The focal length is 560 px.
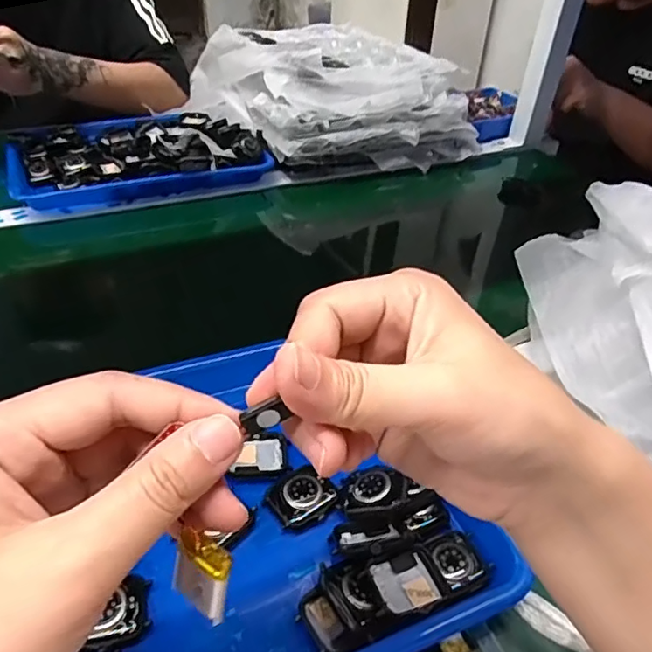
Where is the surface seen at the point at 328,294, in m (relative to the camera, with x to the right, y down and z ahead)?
(0.001, -0.011, 0.187)

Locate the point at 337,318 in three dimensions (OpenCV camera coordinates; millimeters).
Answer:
(4, -2, 184)

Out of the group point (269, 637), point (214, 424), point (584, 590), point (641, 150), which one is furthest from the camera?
point (641, 150)

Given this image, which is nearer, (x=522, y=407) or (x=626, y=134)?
(x=522, y=407)

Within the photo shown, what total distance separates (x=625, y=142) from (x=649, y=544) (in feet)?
2.701

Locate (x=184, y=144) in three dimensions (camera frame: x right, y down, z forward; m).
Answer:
(-0.186, -0.239, 0.745)

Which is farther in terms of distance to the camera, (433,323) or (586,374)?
(586,374)

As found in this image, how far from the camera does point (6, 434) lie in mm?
143

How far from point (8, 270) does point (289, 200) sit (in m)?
0.458

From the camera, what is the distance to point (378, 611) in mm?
299

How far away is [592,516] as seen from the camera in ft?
0.652

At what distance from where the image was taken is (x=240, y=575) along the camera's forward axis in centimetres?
32.7

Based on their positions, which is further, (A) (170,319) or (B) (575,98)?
(A) (170,319)

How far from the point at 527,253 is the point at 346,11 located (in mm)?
1746

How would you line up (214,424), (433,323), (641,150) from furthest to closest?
(641,150) > (433,323) > (214,424)

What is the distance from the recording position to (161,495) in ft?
0.478

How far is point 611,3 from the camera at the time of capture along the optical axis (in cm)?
100.9

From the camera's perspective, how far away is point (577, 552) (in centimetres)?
20.8

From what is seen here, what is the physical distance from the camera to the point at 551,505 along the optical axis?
0.643 ft

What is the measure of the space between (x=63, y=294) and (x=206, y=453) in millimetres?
1000

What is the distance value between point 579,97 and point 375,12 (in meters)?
1.228

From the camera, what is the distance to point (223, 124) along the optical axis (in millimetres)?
784

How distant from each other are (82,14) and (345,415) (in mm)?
1020
